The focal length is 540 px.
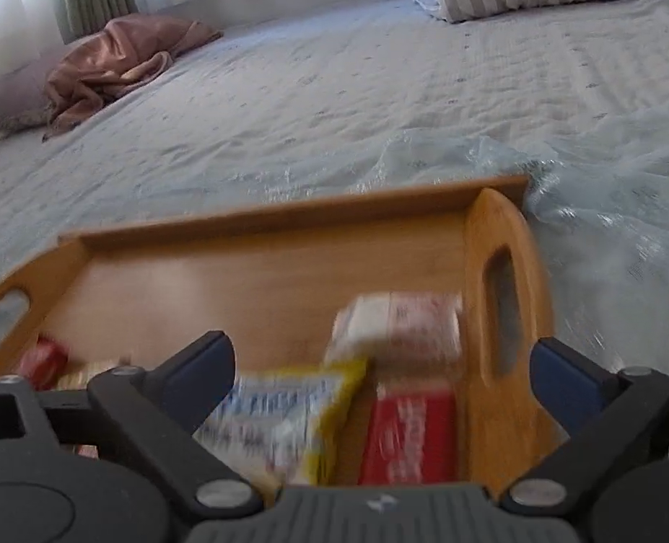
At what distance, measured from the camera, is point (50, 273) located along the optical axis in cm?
38.3

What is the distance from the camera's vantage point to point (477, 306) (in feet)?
0.83

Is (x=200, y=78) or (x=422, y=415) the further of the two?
(x=200, y=78)

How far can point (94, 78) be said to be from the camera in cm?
103.6

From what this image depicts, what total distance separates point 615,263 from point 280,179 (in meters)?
0.31

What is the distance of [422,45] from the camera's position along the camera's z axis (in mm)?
790

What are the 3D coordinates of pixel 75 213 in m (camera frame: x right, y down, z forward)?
(-0.283, -0.056, 0.536)

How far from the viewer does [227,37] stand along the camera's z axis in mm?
1453

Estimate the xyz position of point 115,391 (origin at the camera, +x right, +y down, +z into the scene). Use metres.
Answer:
(-0.038, 0.021, 0.087)

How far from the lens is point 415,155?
40.9 cm

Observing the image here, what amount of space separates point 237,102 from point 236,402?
2.037 feet

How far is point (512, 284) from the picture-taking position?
0.25 m

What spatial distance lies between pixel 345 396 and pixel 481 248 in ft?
0.38

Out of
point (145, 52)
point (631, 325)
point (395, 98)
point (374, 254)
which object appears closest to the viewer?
point (631, 325)

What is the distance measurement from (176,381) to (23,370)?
9.34 inches

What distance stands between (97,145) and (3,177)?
21.7 cm

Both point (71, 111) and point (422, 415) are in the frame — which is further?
point (71, 111)

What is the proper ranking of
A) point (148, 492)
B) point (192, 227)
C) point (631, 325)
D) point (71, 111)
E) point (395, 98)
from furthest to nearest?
point (71, 111), point (395, 98), point (192, 227), point (631, 325), point (148, 492)

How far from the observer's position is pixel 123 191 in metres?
0.55

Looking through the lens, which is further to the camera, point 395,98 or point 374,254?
point 395,98

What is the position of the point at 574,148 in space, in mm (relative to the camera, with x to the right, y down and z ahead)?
(185, -93, 381)

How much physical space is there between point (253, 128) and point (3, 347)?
39.1 cm

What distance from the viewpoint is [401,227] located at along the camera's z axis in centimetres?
33.9
